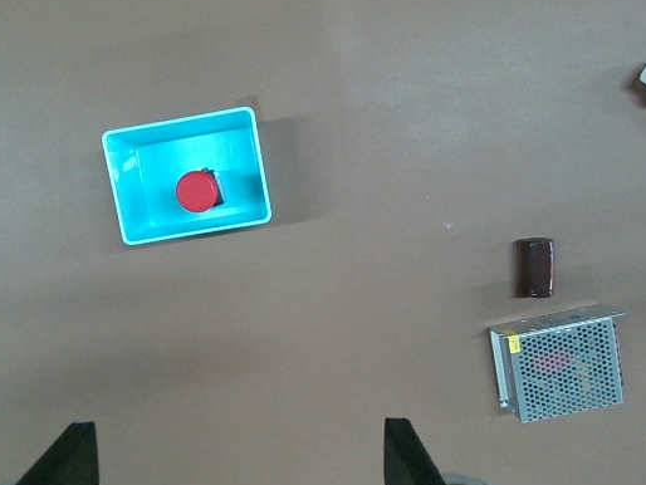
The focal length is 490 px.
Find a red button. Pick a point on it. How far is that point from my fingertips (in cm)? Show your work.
Where the fingertips would meet: at (243, 432), depth ≈ 16.4 cm
Red button: at (196, 191), depth ≈ 45.0 cm
Forward = object depth - fingertip depth = 45.0 - 16.4 = 28.6 cm
Right of the fingertips ≈ -6.1 cm
Down from the fingertips ≈ -11.4 cm
Distance = sqrt(forward^2 + right^2 + down^2) = sqrt(28.6^2 + (-6.1)^2 + (-11.4)^2) = 31.4 cm
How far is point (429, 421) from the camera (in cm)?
56.0
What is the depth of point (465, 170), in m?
0.520
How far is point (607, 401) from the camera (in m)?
0.519
